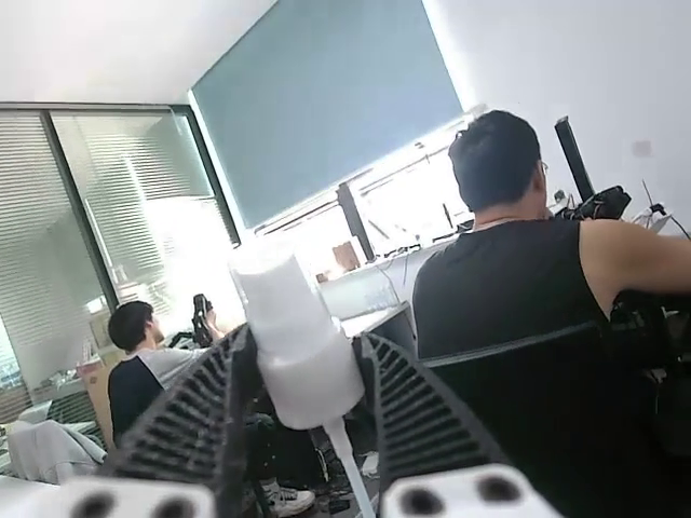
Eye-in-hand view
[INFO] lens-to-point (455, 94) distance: 2.22 metres.
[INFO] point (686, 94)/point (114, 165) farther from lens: Point (114, 165).
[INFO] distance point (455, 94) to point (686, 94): 0.87 metres.
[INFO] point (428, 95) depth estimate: 2.30 metres.
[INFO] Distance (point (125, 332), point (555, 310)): 1.80 metres.
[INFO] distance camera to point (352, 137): 2.62 metres.
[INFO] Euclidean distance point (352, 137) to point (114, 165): 1.65 metres.
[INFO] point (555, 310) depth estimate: 0.77 metres.
